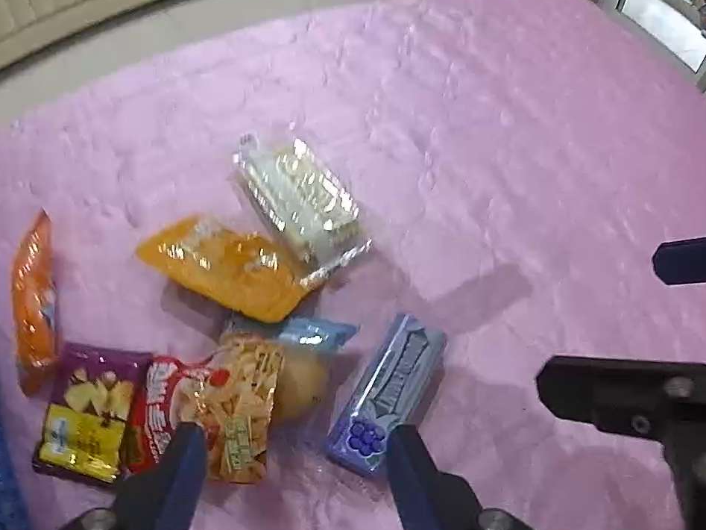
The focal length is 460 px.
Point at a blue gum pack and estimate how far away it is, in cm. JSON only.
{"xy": [388, 395], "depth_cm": 19.9}
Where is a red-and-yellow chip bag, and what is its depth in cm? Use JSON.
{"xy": [221, 409], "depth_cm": 17.8}
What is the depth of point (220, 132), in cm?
30.5
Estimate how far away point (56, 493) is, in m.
0.197
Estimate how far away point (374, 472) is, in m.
0.186
